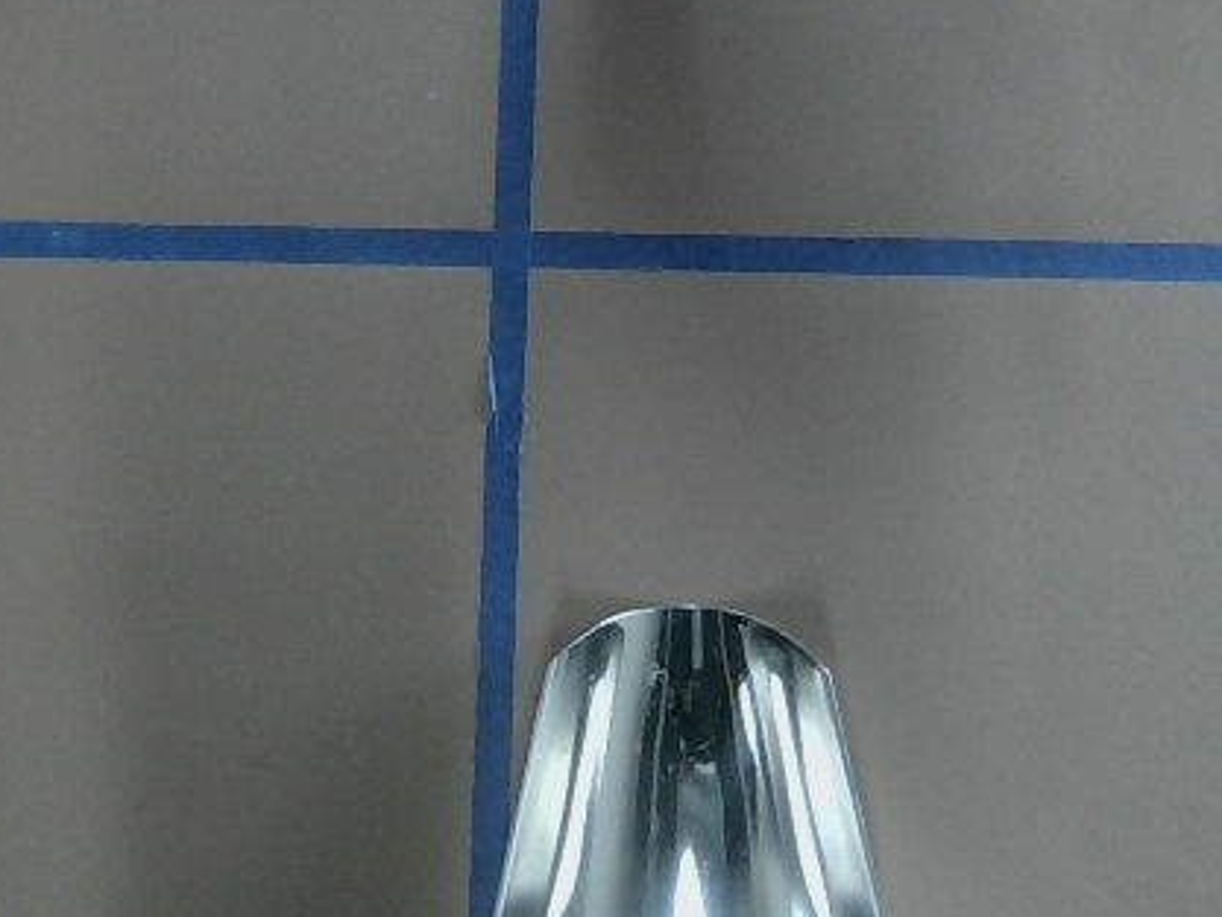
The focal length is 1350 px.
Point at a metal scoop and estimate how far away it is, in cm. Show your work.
Position in the image: (681, 915)
Edges: (502, 870), (871, 870)
Apparent size = 871 - 502 = 369 px
Real size ≈ 9.1 cm
Distance from the camera = focal length × real size / apparent size = 1350 × 9.1 / 369 = 33.3 cm
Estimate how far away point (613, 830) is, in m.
0.335
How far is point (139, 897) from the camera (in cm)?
35.5
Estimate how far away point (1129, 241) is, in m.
0.358
